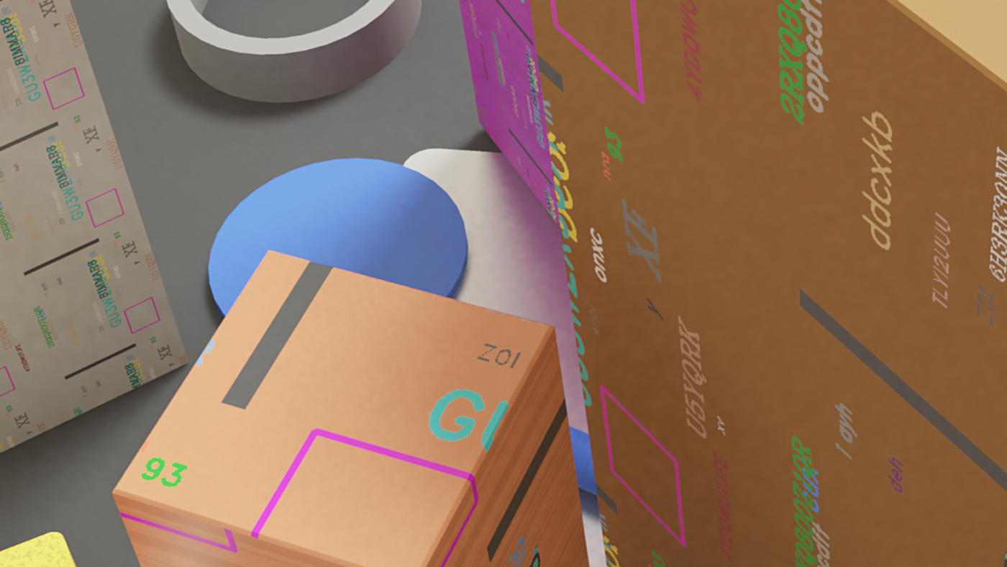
Question: Estimate how far point (369, 42) lies from point (952, 404) in the physical scene. (Unit: centimetres) Format: JSON
Answer: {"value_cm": 44.0}

Question: nearer the camera? point (587, 558) or point (369, 42)
Format: JSON
Answer: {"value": "point (587, 558)"}

Question: What distance separates point (5, 427) from point (821, 155), in centimetres? Format: JSON
Answer: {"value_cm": 39.3}

Question: How far does the camera sit from point (28, 12), in centimetres? Format: JSON
Answer: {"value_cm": 66.6}

Question: Is point (821, 155) further away from the camera than point (5, 427)? Format: JSON
Answer: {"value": false}

Question: What depth would a depth sensor at the camera report for point (952, 404), in centimetres? Format: JSON
Answer: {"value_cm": 45.5}

